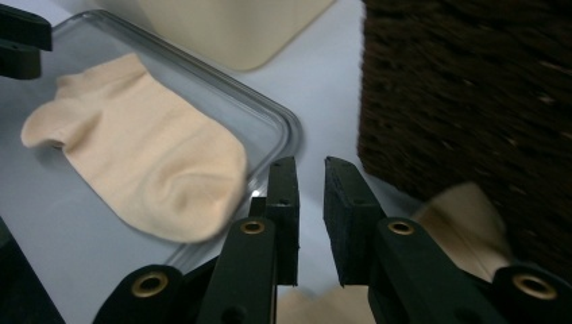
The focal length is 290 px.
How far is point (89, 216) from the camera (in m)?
0.175
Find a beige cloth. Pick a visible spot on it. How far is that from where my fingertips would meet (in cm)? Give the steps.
Where the fingertips would meet: at (308, 179), depth ~ 11.2 cm
Beige cloth: at (158, 158), depth ~ 17.8 cm
Ahead = object depth - fingertip depth = 17.8 - 11.2 = 6.6 cm
Right of the fingertips ~ -8.6 cm
Down from the fingertips ~ -0.9 cm
Distance = sqrt(ahead**2 + right**2 + down**2) = sqrt(6.6**2 + (-8.6)**2 + (-0.9)**2) = 10.9 cm
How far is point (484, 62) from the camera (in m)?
0.080
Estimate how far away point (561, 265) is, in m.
0.117
